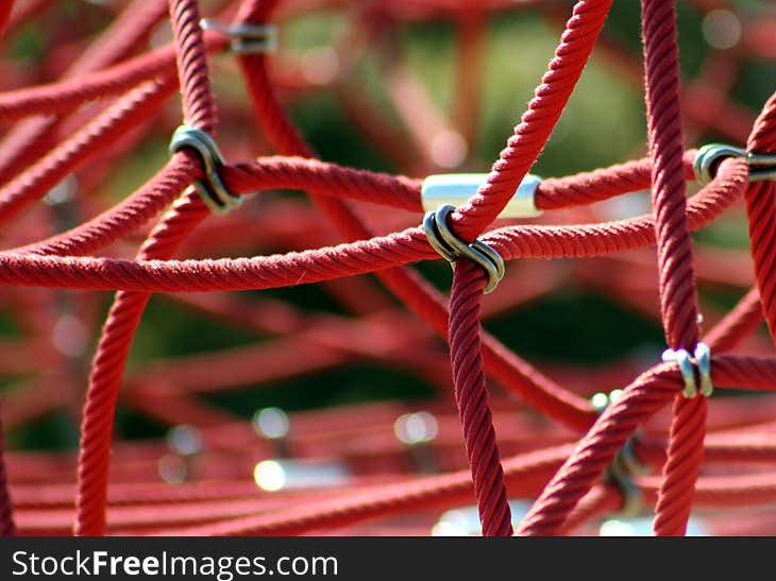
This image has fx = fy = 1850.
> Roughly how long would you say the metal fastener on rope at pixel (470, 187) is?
6.3 centimetres
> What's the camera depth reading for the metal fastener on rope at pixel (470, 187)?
102.0 centimetres
